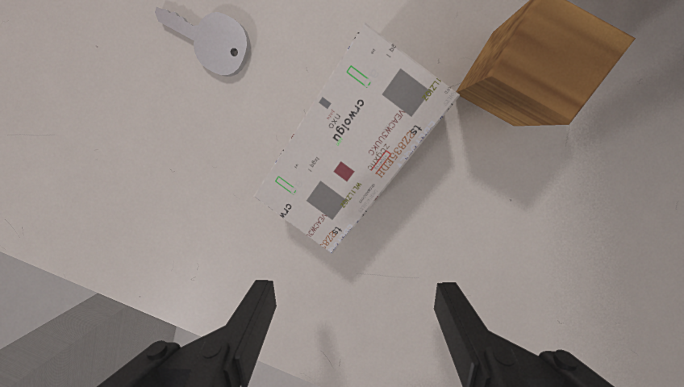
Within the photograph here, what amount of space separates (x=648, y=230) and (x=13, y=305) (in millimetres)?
2441

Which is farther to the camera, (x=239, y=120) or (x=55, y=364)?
(x=55, y=364)

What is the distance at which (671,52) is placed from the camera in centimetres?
11.1

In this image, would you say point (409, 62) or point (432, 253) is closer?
point (409, 62)

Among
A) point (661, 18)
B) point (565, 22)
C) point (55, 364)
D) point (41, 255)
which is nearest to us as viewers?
point (565, 22)

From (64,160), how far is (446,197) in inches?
9.08

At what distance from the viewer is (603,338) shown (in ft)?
0.47

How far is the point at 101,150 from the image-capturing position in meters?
0.16

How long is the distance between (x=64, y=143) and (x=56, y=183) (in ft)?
0.09

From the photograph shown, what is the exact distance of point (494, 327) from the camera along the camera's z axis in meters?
0.15

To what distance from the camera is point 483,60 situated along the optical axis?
10.6 cm

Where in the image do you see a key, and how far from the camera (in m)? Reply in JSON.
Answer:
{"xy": [213, 40], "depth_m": 0.133}

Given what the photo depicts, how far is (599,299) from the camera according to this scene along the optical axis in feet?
0.46

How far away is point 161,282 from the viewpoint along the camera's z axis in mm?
177

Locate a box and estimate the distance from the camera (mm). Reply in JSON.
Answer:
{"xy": [354, 139], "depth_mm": 107}

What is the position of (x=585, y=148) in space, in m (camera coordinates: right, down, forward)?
(0.114, -0.021, 0.124)

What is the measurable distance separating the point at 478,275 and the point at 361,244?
0.07 meters

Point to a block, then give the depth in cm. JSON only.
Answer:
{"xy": [544, 64], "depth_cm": 8.4}

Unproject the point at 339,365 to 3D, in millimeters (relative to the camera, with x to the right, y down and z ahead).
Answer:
(-2, 112, 173)

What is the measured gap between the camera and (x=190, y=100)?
0.14m
